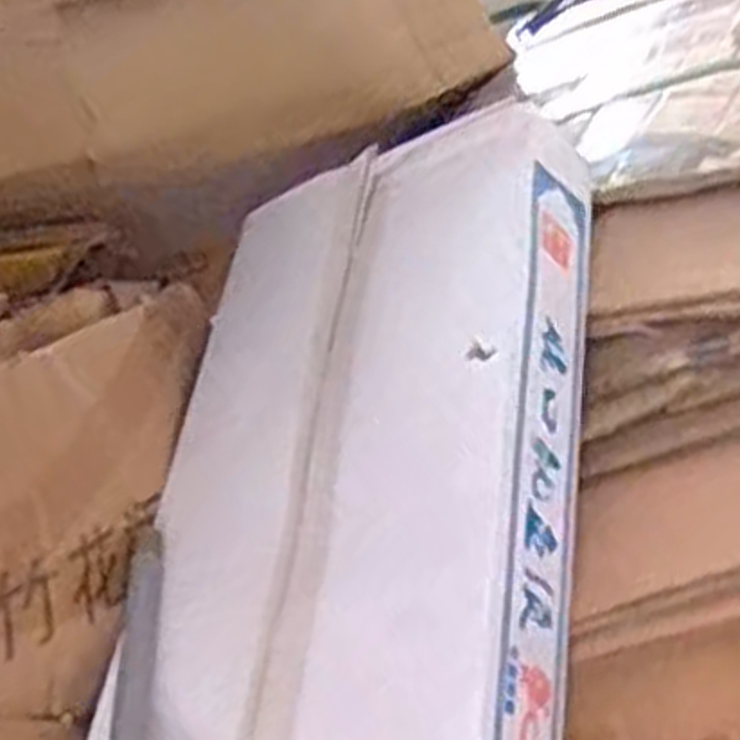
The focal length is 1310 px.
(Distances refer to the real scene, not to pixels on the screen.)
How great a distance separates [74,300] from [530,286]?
0.316 m

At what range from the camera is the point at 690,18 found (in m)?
1.110

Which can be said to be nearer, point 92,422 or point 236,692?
point 236,692

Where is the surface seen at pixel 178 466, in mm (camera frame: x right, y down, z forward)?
(-126, 63, 869)

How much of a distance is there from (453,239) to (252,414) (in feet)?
0.565

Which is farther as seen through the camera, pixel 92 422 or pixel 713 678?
pixel 92 422

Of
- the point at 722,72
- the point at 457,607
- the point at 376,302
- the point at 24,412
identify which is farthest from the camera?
the point at 722,72

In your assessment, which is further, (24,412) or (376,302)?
(376,302)

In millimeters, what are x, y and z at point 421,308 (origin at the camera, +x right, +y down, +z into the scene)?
(31, -38, 794)

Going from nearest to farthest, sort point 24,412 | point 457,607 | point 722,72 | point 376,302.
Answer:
point 457,607 < point 24,412 < point 376,302 < point 722,72

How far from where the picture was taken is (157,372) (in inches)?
35.35

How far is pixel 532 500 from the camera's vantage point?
28.41 inches

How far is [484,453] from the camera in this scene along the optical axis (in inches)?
27.97

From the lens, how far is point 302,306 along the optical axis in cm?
87.9

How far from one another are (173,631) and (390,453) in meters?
0.167

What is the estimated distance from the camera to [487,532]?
27.07 inches

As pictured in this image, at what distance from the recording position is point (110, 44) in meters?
0.837

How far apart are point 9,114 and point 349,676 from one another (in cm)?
39.7

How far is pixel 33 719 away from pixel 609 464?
0.376m

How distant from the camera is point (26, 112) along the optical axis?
808 millimetres

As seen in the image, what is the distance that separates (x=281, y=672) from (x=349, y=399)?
0.169m

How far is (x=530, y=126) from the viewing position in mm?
849

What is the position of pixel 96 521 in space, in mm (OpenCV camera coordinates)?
(-166, 92, 799)
